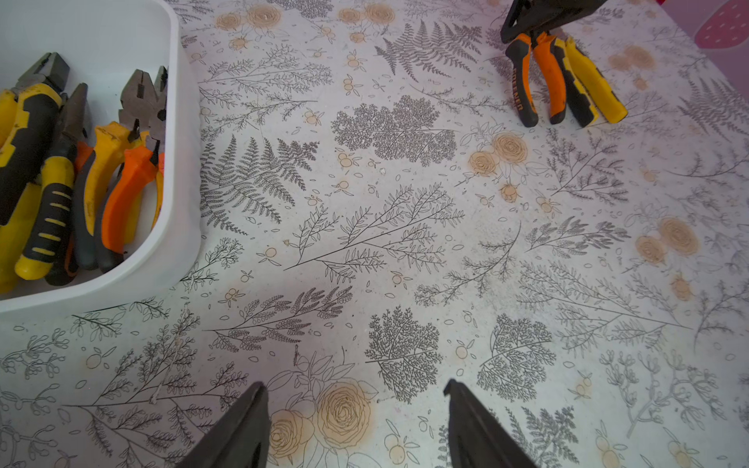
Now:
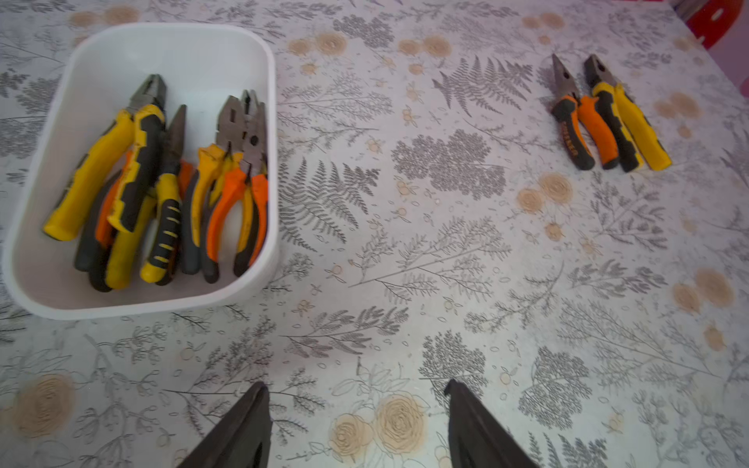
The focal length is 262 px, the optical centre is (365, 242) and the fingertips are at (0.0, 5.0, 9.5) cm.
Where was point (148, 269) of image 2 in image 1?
[26, 264]
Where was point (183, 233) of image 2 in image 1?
[74, 222]
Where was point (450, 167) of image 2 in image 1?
[396, 134]
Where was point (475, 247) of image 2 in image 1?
[425, 215]
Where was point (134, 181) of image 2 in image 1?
[5, 166]
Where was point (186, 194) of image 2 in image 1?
[80, 178]
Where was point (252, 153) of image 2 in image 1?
[159, 129]
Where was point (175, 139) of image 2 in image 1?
[69, 120]
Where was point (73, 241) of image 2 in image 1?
out of view
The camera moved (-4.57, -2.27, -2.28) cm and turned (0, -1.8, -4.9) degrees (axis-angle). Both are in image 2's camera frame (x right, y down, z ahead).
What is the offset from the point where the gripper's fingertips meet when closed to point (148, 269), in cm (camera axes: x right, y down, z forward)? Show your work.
In image 1: (26, 264)
Lens distortion: small
Without the rotation = (26, 264) rotated by (0, 1.8, 4.9) degrees = (47, 236)
Disparity in x = 47 - 148 = -101 px
Pixels from centre = 47 - 365 = -318 px
Depth = (focal length * move right - pixels from centre * move ahead) / disparity = (262 * (-4.57) - (-318) * (-2.28)) / (-101) = (-1197.34 - 725.04) / (-101) = -1922.38 / (-101) = 19.0 cm
Right of the camera ≈ -15.7 cm
Down from the camera ≈ 1.8 cm
From the fingertips = (right, down, depth) - fingertips = (-15.7, 1.8, 19.0) - (0.0, 5.0, 9.5) = (-15.7, -3.2, 9.5) cm
Between the fingers? no
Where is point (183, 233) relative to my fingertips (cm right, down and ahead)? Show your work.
In image 1: (74, 222)
Lens distortion: small
Without the rotation = (74, 222) rotated by (0, 1.8, 4.9) degrees = (94, 199)
Disparity in x = 94 - 183 = -89 px
Pixels from centre = 94 - 365 = -271 px
Depth = (focal length * move right - pixels from centre * move ahead) / disparity = (262 * (-4.57) - (-271) * (-2.28)) / (-89) = (-1197.34 - 617.88) / (-89) = -1815.22 / (-89) = 20.4 cm
Right of the camera = (x - centre x) * depth / focal length = (183 - 365) * 20.4 / 262 = -14.2 cm
Down from the camera = (y - centre y) * depth / focal length = (233 - 242) * 20.4 / 262 = -0.7 cm
From the fingertips = (right, down, depth) - fingertips = (-14.2, -0.7, 20.4) - (0.0, 5.0, 9.5) = (-14.2, -5.7, 10.9) cm
Between the fingers? no
